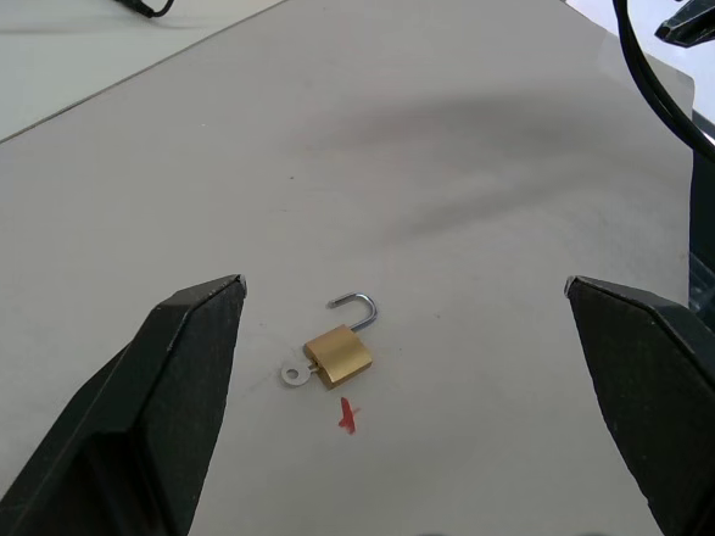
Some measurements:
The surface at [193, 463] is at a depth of 7.4 centimeters.
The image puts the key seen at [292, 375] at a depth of 21.3 centimeters.
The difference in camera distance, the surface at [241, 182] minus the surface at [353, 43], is -12.8 centimeters.
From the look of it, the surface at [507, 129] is 38.3 centimeters from the camera.
